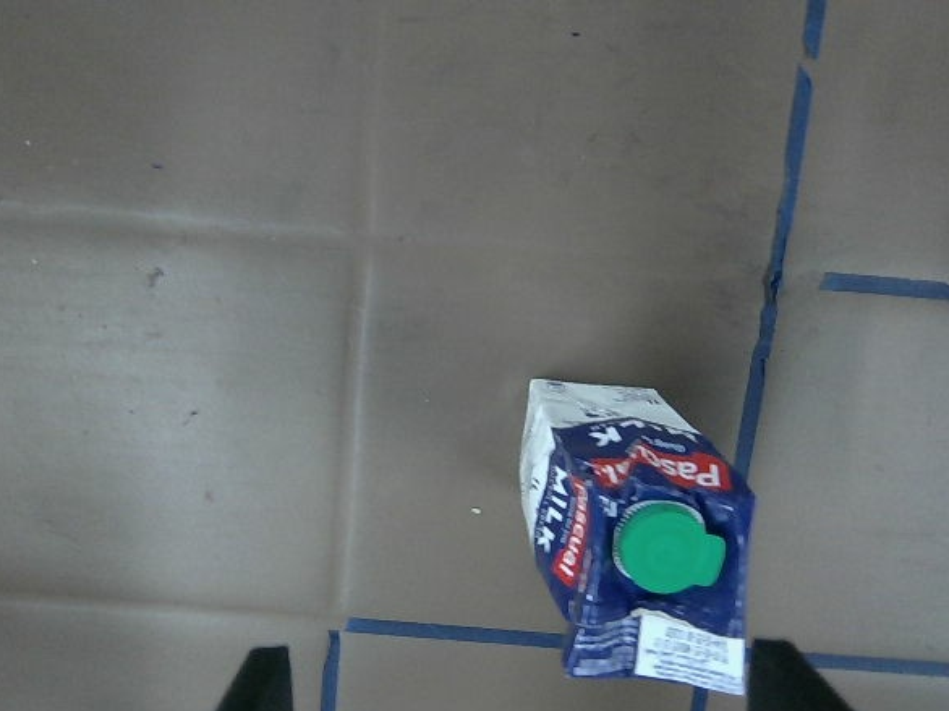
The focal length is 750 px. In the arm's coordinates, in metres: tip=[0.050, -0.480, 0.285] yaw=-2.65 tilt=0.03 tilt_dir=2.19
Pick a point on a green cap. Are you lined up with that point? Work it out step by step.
Green cap: pixel (663, 549)
Spot straight below the gripper: (482, 423)
Error right in the image ≈ 0.058 m
Error up in the image ≈ -0.013 m
Image right, in the arm's axes = (cos(yaw), sin(yaw)) = (cos(-2.65), sin(-2.65)) = (-0.882, -0.472)
Image up, in the arm's axes = (-sin(yaw), cos(yaw)) = (0.472, -0.882)
Move = error right * image right + error up * image up = 0.058 * (-0.882, -0.472) + (-0.013) * (0.472, -0.882) = (-0.057, -0.016) m
Goal = tip + move = (0.050, -0.480) + (-0.057, -0.016) = (-0.007, -0.496) m
Distance to move = sqrt((-0.057)^2 + (-0.016)^2) = 0.059 m
Lined up (within 0.02 m)? 0.059 >= 0.02, so no
